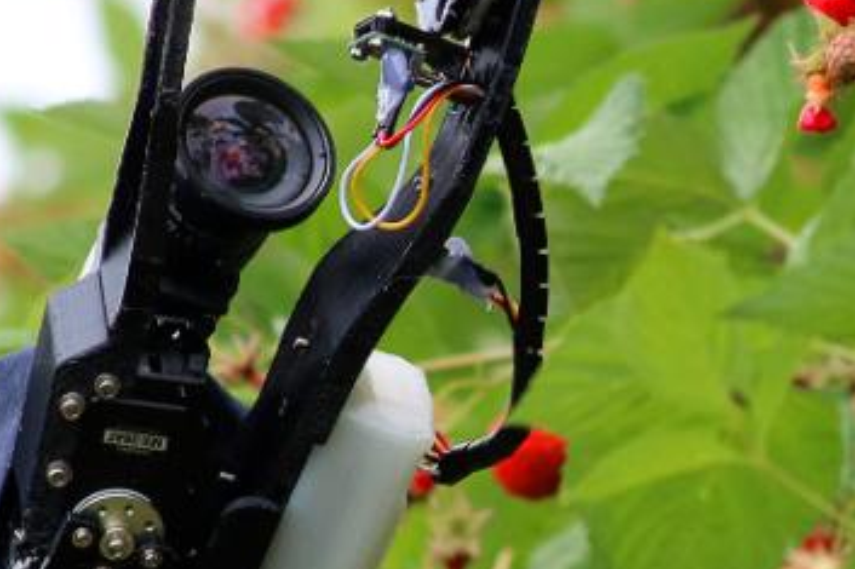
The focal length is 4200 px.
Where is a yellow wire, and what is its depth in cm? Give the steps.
Pixel: (420, 177)
Opposite edges: (371, 226), (456, 88)
Span in pixels = sqrt((456 - 371)^2 + (226 - 88)^2) = 162 px
Actual span ≈ 3.3 cm
Distance = focal length * actual span / span in pixels = 4200 * 3.3 / 162 = 85.6 cm
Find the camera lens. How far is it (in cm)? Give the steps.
Pixel: (253, 148)
Opposite edges: (192, 83), (311, 211)
Span in pixels = sqrt((311 - 192)^2 + (211 - 83)^2) = 175 px
Actual span ≈ 3.6 cm
Distance = focal length * actual span / span in pixels = 4200 * 3.6 / 175 = 86.4 cm
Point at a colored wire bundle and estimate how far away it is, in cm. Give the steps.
Pixel: (405, 156)
Opposite edges: (354, 228), (454, 83)
Span in pixels = sqrt((454 - 354)^2 + (228 - 83)^2) = 176 px
Actual span ≈ 3.7 cm
Distance = focal length * actual span / span in pixels = 4200 * 3.7 / 176 = 88.3 cm
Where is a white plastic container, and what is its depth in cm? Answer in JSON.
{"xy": [335, 531], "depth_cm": 85.4}
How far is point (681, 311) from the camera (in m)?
1.027
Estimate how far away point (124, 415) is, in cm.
83.1
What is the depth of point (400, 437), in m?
0.852
